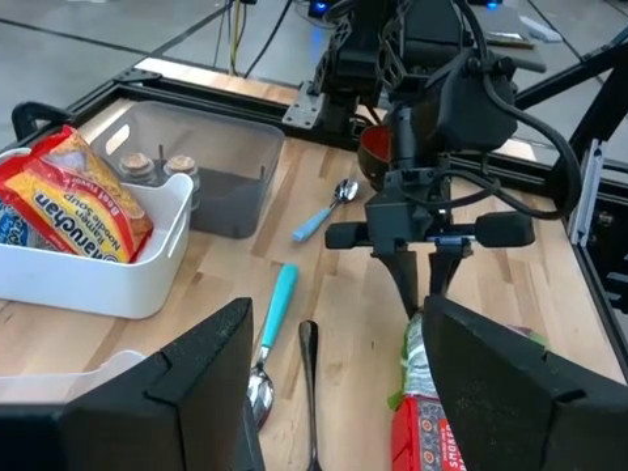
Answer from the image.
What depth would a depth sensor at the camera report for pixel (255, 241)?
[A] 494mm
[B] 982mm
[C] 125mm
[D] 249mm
A
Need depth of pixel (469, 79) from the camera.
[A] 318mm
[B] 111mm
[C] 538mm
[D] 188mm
A
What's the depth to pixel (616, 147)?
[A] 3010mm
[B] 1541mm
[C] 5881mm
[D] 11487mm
A
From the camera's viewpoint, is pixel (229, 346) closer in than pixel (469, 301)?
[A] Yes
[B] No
A
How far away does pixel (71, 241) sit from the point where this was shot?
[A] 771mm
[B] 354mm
B
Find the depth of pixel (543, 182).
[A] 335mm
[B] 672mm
B
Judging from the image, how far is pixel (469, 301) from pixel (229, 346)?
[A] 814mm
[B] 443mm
B
